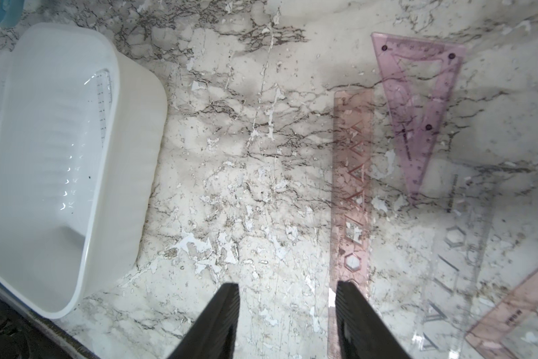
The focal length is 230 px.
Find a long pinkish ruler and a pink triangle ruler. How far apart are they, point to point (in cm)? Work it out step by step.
Long pinkish ruler: pixel (352, 102), depth ≈ 18.6 cm
Pink triangle ruler: pixel (417, 128), depth ≈ 17.1 cm
Offset in the image plane ≈ 5.0 cm
Depth offset = 18.6 − 17.1 = 1.5 cm
Total distance = √(offset in the image plane² + depth offset²) = √(5.0² + 1.5²) = 5.2 cm
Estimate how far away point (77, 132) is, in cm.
28.1
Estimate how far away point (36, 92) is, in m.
0.248
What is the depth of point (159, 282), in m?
0.245
